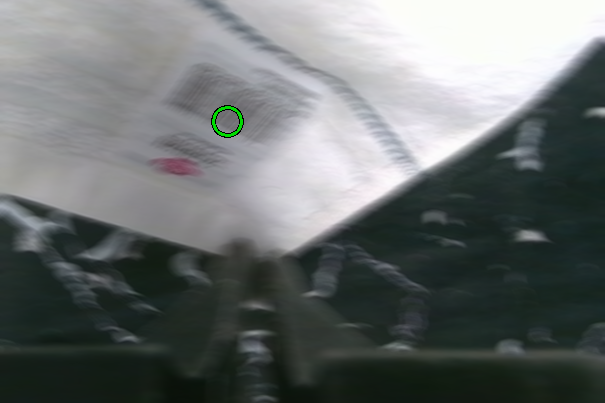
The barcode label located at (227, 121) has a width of 33 millimeters.
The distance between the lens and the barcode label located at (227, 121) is 127 millimeters.
